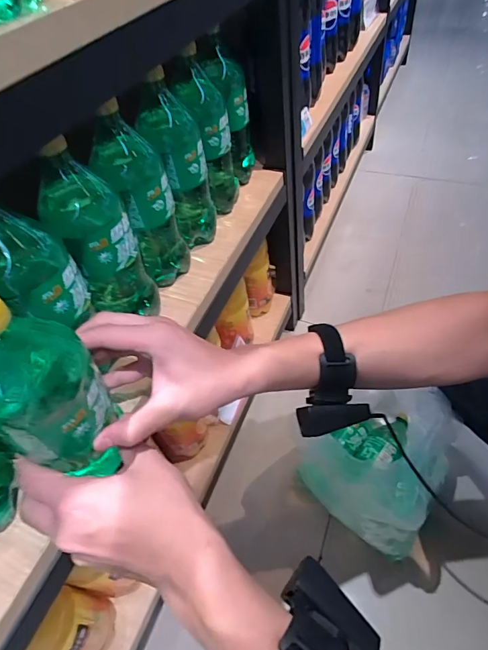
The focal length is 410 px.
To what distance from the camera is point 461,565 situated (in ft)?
2.469

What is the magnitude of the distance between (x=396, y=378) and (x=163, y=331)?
0.228 m

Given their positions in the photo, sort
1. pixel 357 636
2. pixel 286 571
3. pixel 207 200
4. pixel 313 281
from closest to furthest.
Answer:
1. pixel 357 636
2. pixel 207 200
3. pixel 286 571
4. pixel 313 281

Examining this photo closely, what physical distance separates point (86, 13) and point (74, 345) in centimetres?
23.2

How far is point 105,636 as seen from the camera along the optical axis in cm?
61.0

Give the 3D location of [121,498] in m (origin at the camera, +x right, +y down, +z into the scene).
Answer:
(-0.088, 0.123, 0.312)

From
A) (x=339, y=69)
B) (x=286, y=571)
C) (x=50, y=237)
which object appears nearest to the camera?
(x=50, y=237)

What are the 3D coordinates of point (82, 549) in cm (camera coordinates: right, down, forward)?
(-11.2, 15.5, 30.8)

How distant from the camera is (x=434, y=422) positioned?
601mm

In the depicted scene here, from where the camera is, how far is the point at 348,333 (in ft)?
1.319

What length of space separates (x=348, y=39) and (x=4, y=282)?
132.5 cm

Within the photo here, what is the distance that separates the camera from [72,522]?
1.007 ft

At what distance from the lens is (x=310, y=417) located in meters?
0.404

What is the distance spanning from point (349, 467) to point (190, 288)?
1.110 ft

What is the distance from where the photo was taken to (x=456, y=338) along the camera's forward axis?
14.88 inches

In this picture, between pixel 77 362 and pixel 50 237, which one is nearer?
pixel 77 362

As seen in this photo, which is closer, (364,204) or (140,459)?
(140,459)

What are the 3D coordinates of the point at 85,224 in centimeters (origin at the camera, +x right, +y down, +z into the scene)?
(-15.5, -10.1, 40.0)

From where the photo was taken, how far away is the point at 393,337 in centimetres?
38.9

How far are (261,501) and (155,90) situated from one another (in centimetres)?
74.8

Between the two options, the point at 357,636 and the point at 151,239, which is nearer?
the point at 357,636

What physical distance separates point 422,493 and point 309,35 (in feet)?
2.680

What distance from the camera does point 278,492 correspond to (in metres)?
0.860
